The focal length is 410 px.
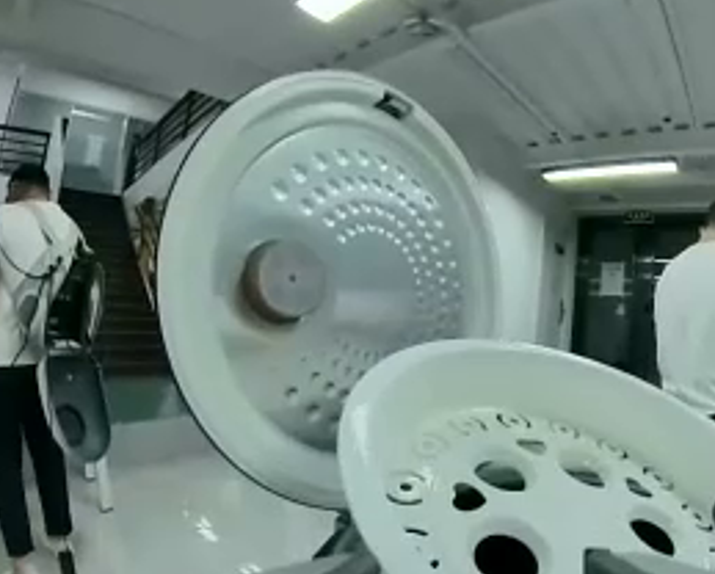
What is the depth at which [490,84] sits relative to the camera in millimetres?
2928

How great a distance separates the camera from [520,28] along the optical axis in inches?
88.87

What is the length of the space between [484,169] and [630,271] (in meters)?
2.421

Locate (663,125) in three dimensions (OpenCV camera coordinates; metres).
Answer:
(2.430, -1.467, 2.810)

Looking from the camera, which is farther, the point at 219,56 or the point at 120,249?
the point at 120,249

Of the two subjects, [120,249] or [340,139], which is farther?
[120,249]

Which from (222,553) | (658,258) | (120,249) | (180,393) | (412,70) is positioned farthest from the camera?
(120,249)

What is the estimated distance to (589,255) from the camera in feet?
15.373

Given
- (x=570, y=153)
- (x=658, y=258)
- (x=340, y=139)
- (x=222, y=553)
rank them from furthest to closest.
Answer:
(x=658, y=258) → (x=570, y=153) → (x=222, y=553) → (x=340, y=139)

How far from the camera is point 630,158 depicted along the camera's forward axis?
2882 mm

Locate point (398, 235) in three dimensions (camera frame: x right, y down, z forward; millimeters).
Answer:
(27, -35, 285)

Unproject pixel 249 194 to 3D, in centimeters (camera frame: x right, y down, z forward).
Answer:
(-5.4, -4.6, 21.4)

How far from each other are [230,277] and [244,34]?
3134 mm

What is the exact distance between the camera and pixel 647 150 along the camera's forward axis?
299.1 cm

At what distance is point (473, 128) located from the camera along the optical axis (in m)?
3.513

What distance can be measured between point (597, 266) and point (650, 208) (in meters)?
0.963

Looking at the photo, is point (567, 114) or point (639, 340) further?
point (639, 340)

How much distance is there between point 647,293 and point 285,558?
4.630 meters

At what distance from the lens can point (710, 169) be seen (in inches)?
120.07

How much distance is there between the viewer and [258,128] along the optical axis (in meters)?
0.211

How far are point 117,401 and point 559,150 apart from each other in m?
4.826

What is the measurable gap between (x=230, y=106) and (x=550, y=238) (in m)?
4.786

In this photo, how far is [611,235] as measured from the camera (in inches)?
177.08
